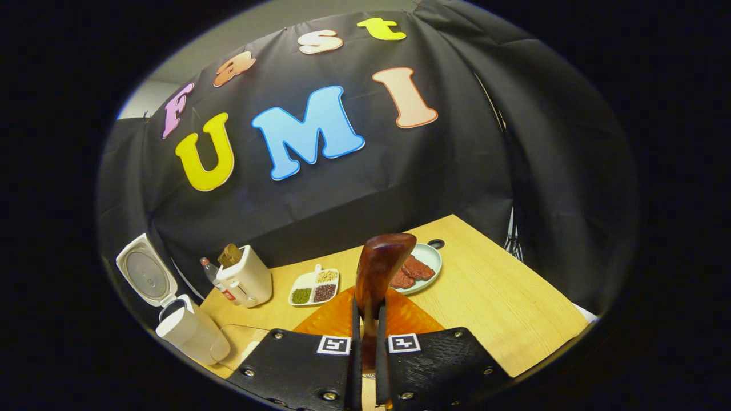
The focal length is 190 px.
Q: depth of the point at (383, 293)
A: 3.9 in or so.
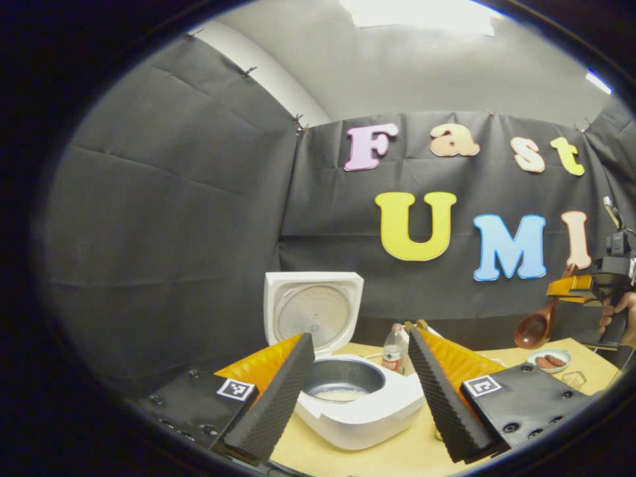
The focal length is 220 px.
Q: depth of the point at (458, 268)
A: 28.5 in or so.
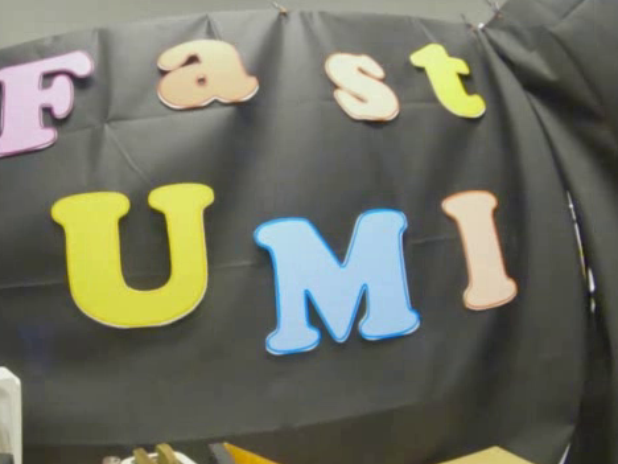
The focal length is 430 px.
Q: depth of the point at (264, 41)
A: 43.5 in or so.
